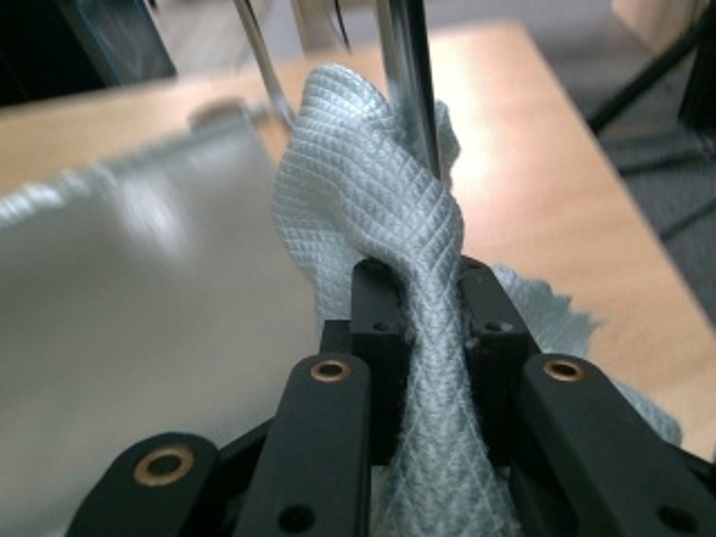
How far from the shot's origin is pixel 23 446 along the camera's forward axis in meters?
0.21

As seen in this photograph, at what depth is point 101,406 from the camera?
21.2 cm

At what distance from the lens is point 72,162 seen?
380mm

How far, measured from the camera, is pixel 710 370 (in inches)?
6.68

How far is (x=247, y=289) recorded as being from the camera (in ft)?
0.80

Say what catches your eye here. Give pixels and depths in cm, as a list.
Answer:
- pale blue-green cloth (377,191): 10.0 cm

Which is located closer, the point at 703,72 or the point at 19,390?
the point at 19,390

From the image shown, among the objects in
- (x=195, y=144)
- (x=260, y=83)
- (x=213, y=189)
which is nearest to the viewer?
(x=213, y=189)

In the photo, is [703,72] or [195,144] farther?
[703,72]

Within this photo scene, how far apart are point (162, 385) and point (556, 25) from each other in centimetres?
214.8

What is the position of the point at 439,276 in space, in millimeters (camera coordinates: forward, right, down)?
(91, 15, 1)

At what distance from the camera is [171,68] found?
2159 millimetres

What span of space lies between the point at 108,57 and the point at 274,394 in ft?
5.66

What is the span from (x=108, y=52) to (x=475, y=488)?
72.98 inches

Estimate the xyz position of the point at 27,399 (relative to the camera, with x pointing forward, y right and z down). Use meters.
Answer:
(0.223, -0.148, 0.059)

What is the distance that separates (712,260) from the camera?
0.99 m

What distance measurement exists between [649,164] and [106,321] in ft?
4.43

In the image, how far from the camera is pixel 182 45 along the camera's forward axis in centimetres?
248.6
